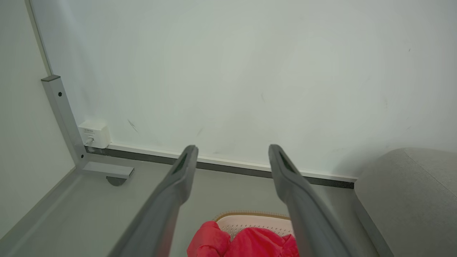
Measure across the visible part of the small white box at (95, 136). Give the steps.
Real span ~ 10.9 cm
Opposite edges: (91, 120), (98, 147)
Apparent span = sqrt((98 - 91)**2 + (147 - 120)**2) = 28 px
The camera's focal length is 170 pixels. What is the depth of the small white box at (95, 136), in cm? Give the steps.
Depth = focal length * real span / apparent span = 170 * 10.9 / 28 = 66.2 cm
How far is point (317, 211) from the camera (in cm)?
6.3
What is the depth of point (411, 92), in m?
0.567
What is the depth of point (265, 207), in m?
0.667
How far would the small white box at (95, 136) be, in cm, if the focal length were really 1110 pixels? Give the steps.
Depth = focal length * real span / apparent span = 1110 * 10.9 / 28 = 432.1 cm
